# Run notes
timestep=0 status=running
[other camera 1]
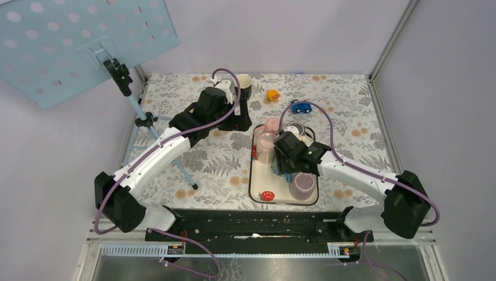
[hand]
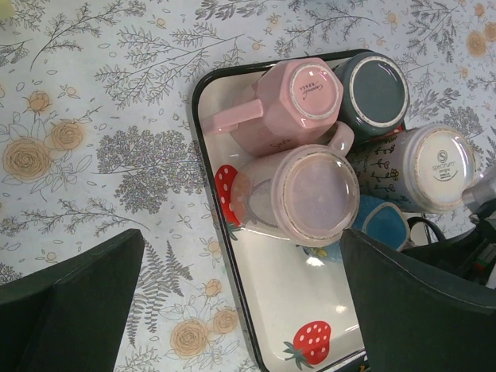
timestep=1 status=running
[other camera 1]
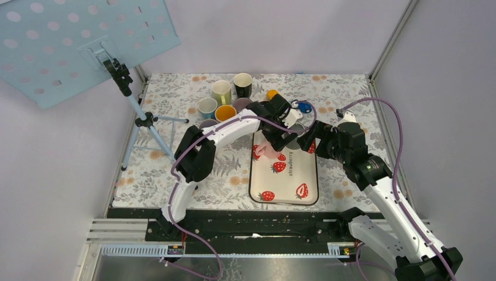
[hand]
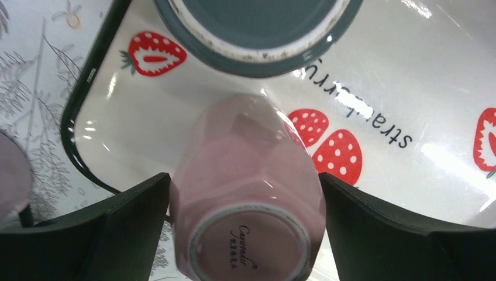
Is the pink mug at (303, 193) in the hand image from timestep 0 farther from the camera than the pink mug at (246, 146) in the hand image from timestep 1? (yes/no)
yes
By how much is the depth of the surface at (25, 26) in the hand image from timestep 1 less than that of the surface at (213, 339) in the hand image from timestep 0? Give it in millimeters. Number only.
194
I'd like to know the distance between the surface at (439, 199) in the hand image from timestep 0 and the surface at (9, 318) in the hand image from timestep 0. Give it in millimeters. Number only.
336
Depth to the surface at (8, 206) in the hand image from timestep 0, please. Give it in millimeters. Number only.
309
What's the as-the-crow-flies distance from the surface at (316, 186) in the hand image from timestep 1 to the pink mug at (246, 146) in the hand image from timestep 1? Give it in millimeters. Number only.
33
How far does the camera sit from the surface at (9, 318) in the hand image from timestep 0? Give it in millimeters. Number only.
64
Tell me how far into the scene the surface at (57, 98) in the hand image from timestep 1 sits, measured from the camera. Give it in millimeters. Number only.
187
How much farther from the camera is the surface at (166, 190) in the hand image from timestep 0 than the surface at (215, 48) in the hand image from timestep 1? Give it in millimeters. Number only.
262
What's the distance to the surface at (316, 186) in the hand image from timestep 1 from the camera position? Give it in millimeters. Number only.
104
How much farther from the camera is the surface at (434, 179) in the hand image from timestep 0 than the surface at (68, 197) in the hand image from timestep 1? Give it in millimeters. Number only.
102
